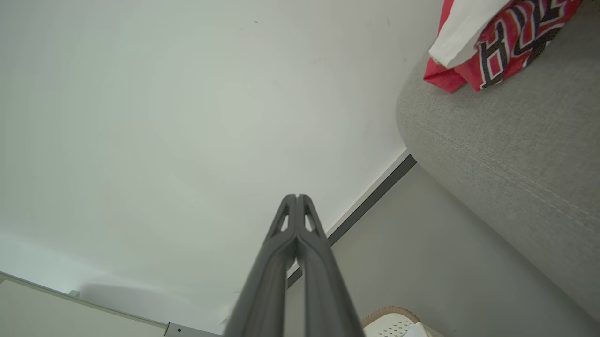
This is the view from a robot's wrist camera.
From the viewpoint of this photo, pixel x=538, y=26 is 16.3 cm away.
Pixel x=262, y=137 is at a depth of 62.9 cm.
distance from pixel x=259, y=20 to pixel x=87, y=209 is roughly 76.4 cm
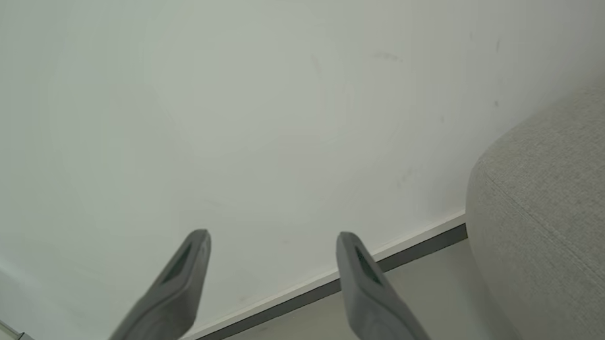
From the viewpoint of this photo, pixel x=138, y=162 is 63.7 cm away.
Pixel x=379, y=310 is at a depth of 7.4 cm.
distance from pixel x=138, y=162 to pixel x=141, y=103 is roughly 12.0 cm
